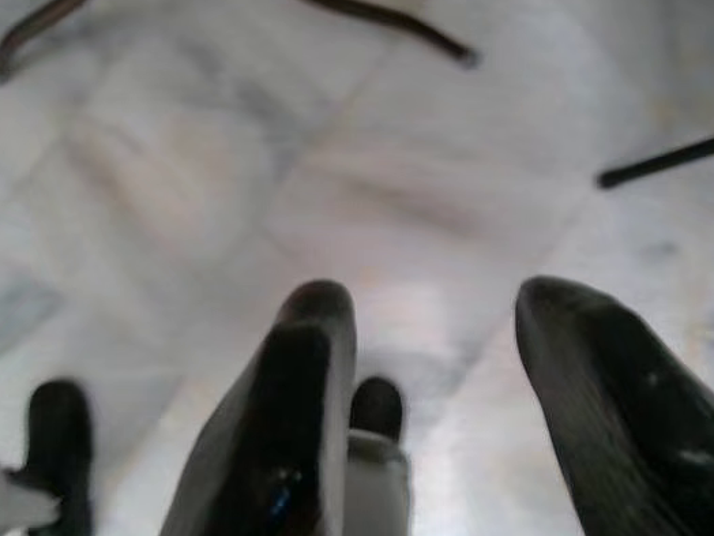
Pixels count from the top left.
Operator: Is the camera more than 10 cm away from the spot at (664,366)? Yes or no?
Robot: no
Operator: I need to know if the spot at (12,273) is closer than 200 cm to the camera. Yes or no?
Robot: yes
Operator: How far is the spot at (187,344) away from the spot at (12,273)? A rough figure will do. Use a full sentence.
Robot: The Euclidean distance from the spot at (187,344) to the spot at (12,273) measures 24 cm.
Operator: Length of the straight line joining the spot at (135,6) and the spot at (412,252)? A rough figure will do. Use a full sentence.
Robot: distance from the spot at (135,6) to the spot at (412,252) is roughly 56 cm
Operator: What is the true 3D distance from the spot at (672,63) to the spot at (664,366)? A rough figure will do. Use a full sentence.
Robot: Going straight from the spot at (672,63) to the spot at (664,366) covers 91 cm.
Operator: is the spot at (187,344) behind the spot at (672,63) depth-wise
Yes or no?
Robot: no
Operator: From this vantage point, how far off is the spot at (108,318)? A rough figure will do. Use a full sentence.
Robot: Seen from the camera, the spot at (108,318) lies at a depth of 68 cm.
